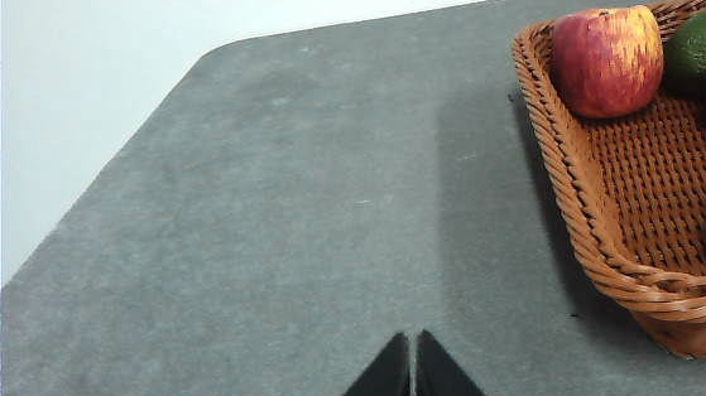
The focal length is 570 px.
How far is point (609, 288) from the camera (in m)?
0.204
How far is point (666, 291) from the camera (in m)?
0.196
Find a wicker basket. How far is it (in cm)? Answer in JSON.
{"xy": [635, 178], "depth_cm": 33.2}
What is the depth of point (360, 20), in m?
0.714
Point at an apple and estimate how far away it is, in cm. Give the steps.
Location: (608, 49)
Edges: (551, 61), (662, 61)
Span in the image = 662 - 551 = 111 px
True span ≈ 6.8 cm
Distance = focal length · true span / span in the image = 570 · 6.8 / 111 = 34.9 cm
